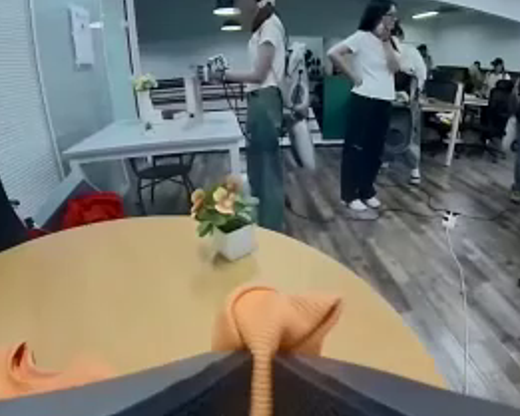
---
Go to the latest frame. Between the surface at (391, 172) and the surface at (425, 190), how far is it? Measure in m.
0.48 meters
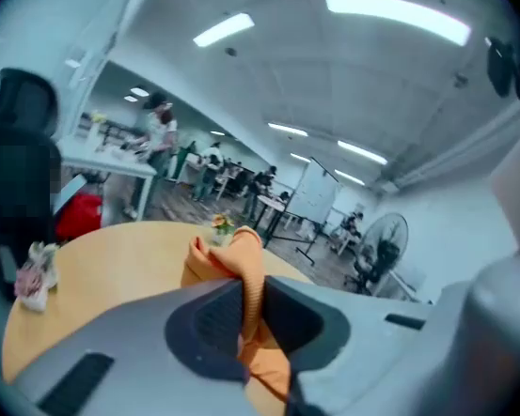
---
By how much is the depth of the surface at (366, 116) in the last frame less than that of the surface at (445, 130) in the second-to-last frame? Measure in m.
0.92 meters
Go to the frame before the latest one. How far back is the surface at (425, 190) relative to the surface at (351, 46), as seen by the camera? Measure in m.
0.74 meters
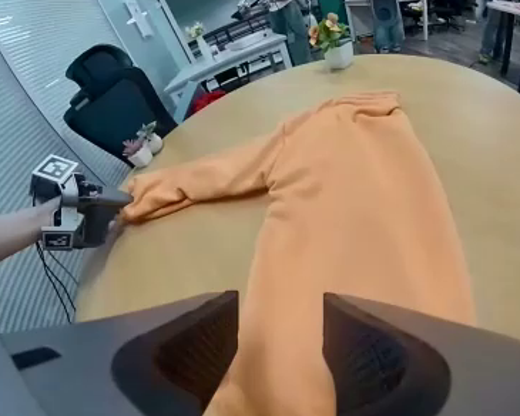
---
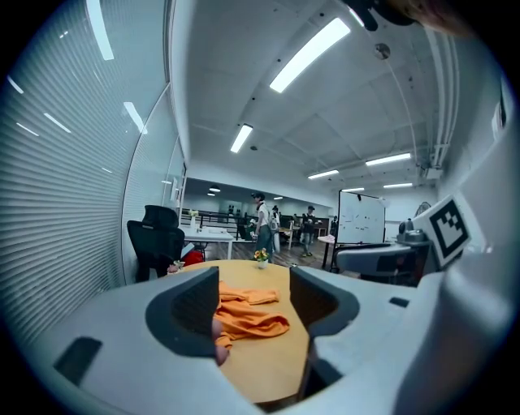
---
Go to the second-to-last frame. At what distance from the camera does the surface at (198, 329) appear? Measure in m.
0.08 meters
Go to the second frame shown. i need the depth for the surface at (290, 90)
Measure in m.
2.99 meters
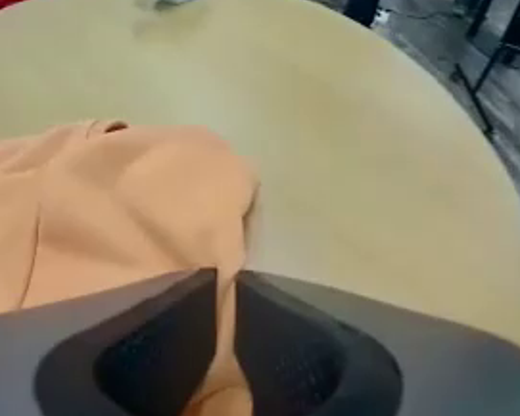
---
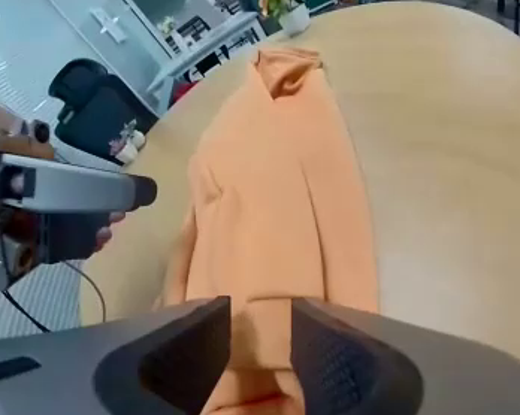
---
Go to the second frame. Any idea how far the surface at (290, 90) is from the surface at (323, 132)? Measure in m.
1.82 meters
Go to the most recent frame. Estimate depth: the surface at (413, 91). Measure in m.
0.22 meters
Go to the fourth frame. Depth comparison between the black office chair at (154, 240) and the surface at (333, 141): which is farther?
the surface at (333, 141)
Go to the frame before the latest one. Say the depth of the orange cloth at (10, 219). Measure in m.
0.16 meters
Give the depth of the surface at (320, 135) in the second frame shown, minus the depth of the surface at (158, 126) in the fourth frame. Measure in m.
3.35 meters
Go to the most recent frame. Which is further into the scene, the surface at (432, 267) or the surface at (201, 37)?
the surface at (201, 37)
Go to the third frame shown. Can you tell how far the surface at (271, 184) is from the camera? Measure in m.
0.30 meters
